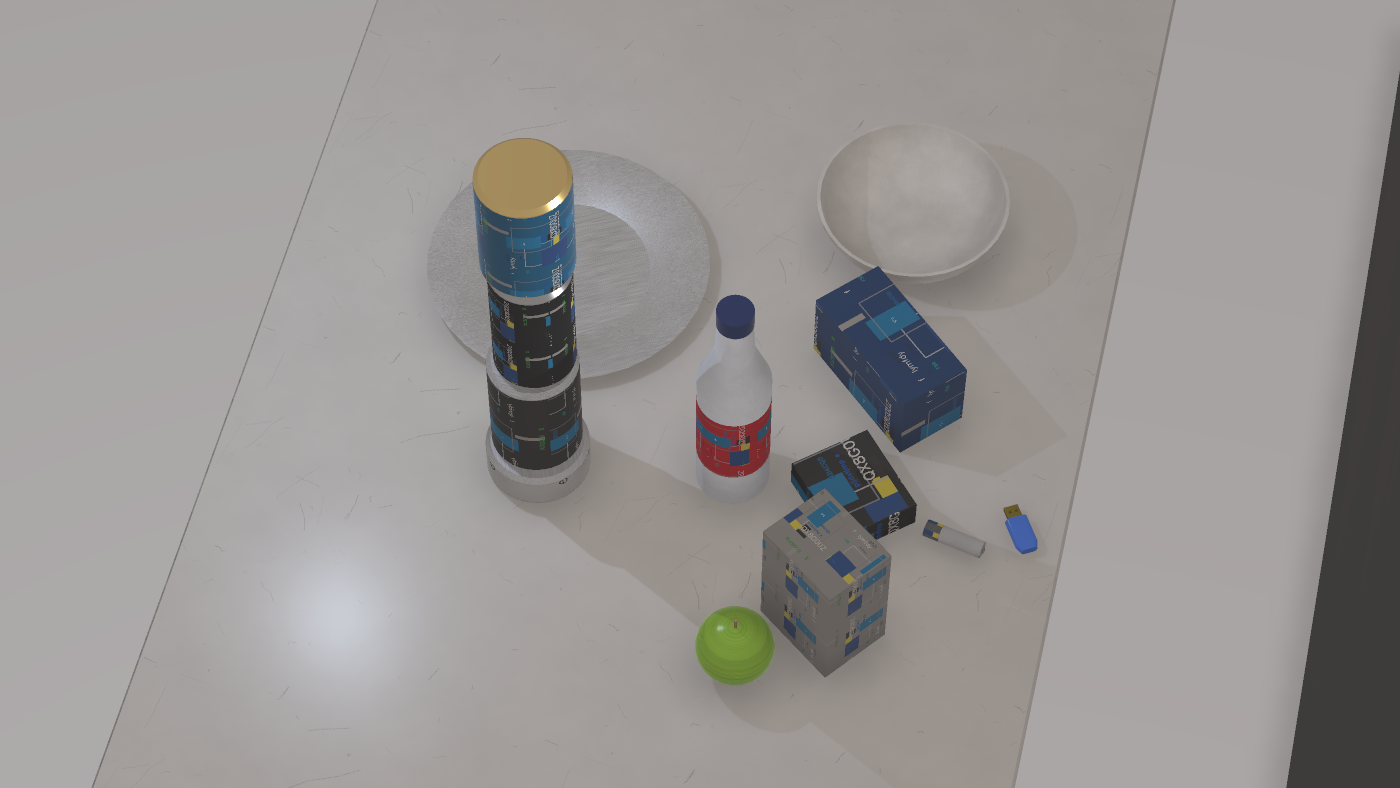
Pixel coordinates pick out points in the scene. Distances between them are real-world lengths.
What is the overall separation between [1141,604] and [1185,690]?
11.0 centimetres

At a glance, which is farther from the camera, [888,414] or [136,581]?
[136,581]

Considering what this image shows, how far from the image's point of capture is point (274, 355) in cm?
306.5

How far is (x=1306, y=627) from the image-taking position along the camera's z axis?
151.19 inches

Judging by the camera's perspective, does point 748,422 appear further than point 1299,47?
No

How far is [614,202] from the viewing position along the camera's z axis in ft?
10.319

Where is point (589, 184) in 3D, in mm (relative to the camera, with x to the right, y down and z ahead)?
(-95, -180, 3152)

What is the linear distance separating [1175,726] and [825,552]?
1.059 metres

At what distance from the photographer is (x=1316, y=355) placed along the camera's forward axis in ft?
13.230

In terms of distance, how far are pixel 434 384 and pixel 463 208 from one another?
0.174m

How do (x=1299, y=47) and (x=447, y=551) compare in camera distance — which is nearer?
(x=447, y=551)

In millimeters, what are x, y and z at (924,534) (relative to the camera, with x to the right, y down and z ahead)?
(181, 113, 2959)

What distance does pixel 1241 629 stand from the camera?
3.839m

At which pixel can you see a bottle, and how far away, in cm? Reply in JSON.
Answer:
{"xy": [733, 408], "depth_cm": 286.9}

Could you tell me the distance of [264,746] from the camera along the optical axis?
2859 mm

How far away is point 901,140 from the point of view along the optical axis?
10.334ft

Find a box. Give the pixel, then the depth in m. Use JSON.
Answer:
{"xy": [889, 358], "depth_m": 2.978}

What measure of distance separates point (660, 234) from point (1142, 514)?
3.208 feet

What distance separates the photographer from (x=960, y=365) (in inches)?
117.09
